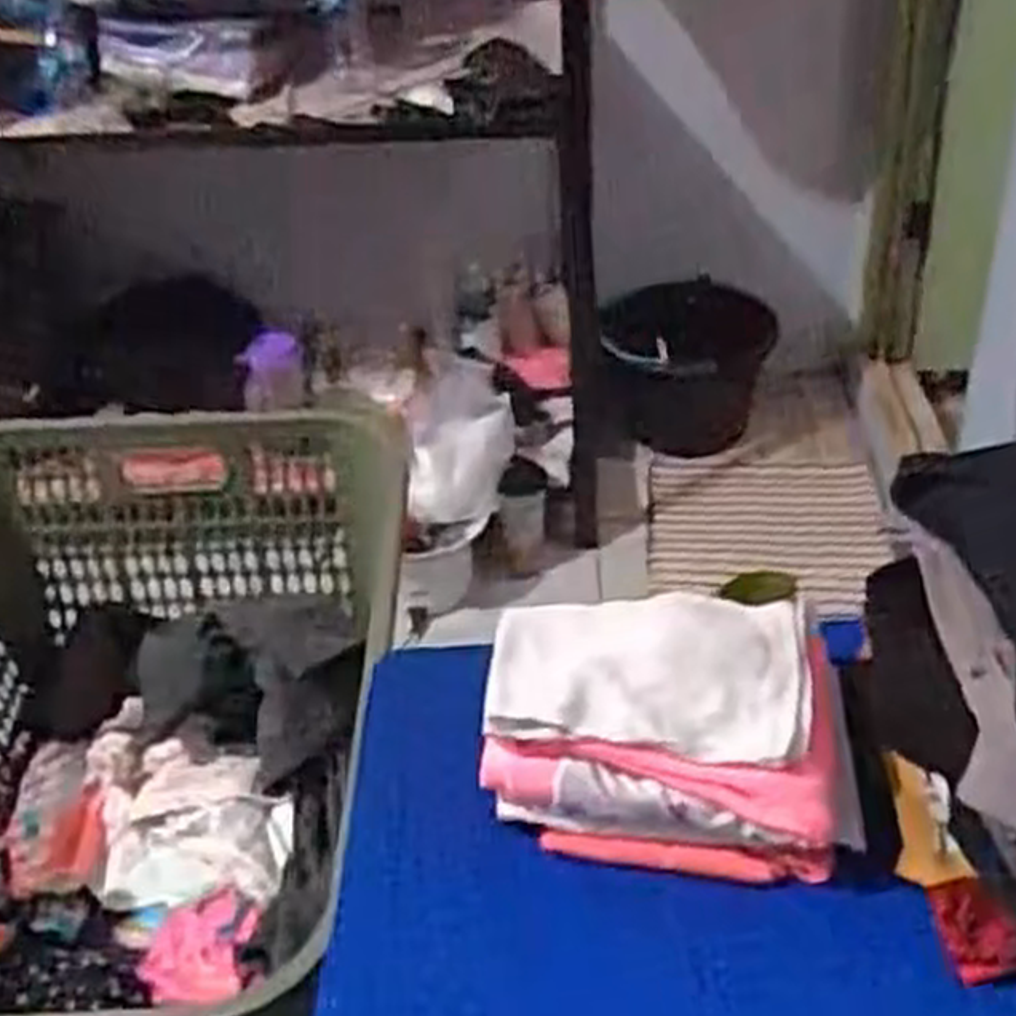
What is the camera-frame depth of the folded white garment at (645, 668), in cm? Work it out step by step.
Opposite edges: (489, 662), (810, 691)
True size parallel to the image plane ≈ 18.2 cm
Apparent size = √((810 − 489)² + (691 − 662)²) = 322 px
Focal length ≈ 1280 px
Distance from the camera = focal length × true size ÷ apparent size = 1280 × 18.2 ÷ 322 = 72.3 cm
